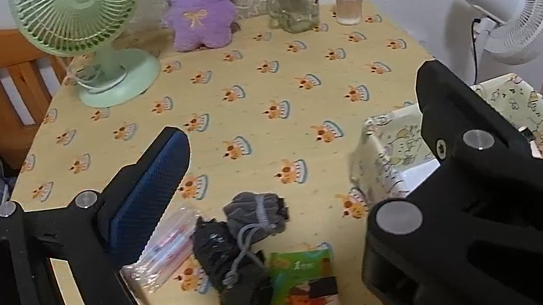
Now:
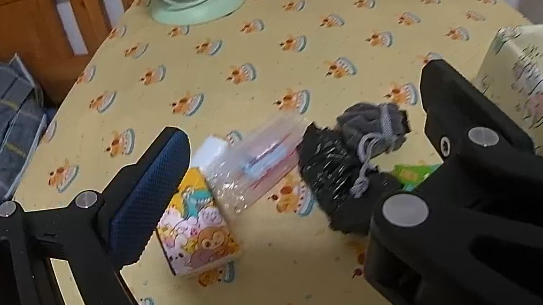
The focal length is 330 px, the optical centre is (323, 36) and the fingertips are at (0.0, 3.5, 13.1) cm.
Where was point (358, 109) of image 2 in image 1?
[240, 200]
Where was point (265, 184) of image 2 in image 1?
[171, 266]
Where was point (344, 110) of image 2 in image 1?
[231, 200]
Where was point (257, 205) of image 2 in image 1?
[166, 285]
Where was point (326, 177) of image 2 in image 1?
[213, 264]
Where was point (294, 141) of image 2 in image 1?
[189, 231]
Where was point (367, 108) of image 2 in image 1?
[247, 199]
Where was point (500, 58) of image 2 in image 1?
[366, 149]
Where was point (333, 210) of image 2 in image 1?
[221, 291]
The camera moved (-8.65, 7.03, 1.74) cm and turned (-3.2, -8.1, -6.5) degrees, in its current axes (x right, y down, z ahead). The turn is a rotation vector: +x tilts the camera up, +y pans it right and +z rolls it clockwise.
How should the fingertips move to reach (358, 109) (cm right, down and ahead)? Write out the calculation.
Match in image 1: (240, 200)
Lens distortion: too large to triangulate
Depth by eye ≈ 28.6 cm
Right of the camera ≈ 3.1 cm
Down from the camera ≈ 6.5 cm
From the fingertips = (right, down, depth) - fingertips = (3.1, 6.5, 28.6) - (0.0, 3.5, 13.1) = (3.1, 3.0, 15.5) cm
Between the fingers? no
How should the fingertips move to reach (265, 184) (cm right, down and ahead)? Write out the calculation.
Match in image 1: (171, 266)
Lens distortion: too large to triangulate
Depth by eye ≈ 24.3 cm
Right of the camera ≈ -4.7 cm
Down from the camera ≈ 11.8 cm
From the fingertips = (right, down, depth) - fingertips = (-4.7, 11.8, 24.3) - (0.0, 3.5, 13.1) = (-4.7, 8.3, 11.2) cm
Between the fingers? no
